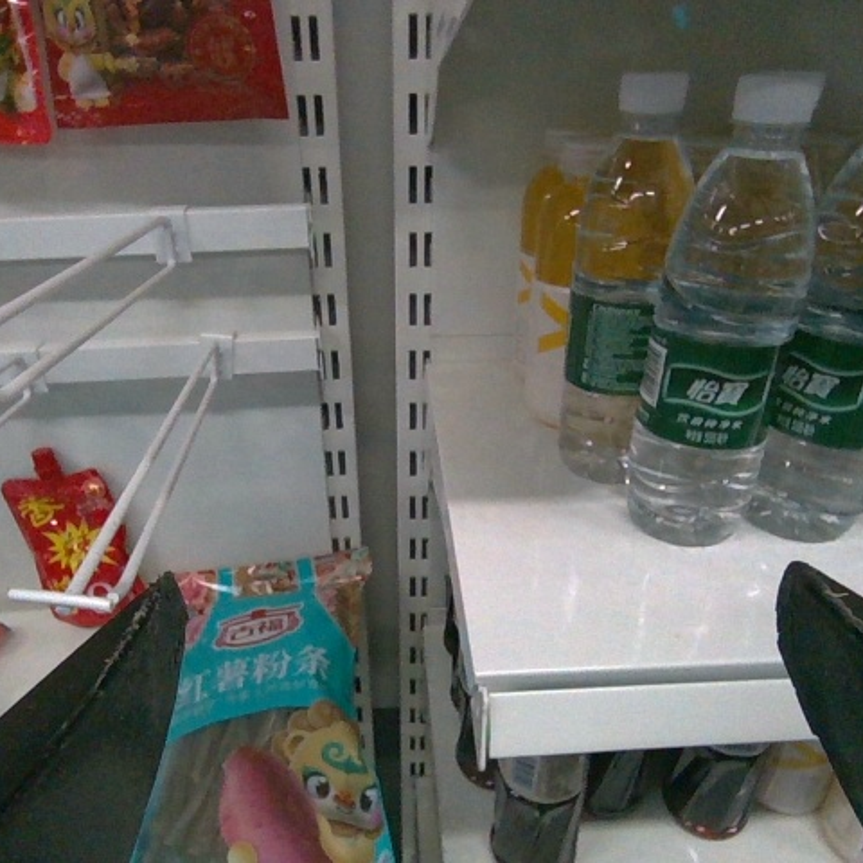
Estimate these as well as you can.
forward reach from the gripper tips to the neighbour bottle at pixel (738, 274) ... 23.8 cm.
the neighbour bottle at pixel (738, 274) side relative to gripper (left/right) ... Right.
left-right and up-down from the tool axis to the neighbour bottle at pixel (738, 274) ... 13.6 cm to the right, 2.4 cm down.
